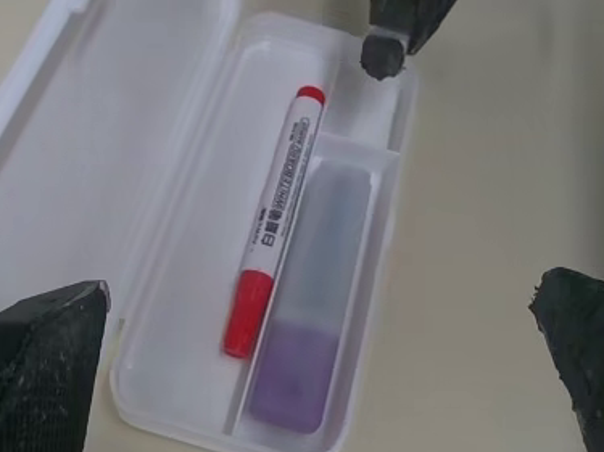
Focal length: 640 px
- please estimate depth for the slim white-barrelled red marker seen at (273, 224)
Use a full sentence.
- The range from the camera to the slim white-barrelled red marker seen at (273, 224) is 9.9 in.
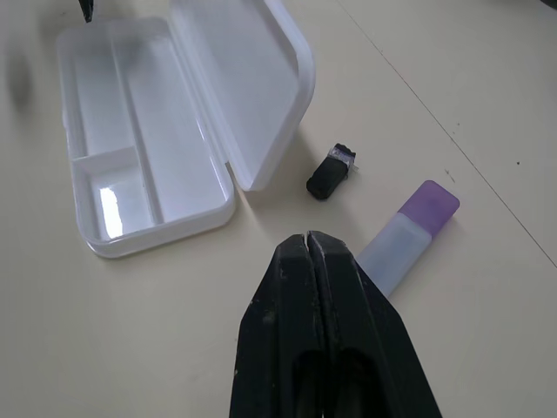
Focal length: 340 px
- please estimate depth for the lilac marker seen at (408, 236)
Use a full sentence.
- The range from the camera to the lilac marker seen at (408, 236) is 7.8 in.
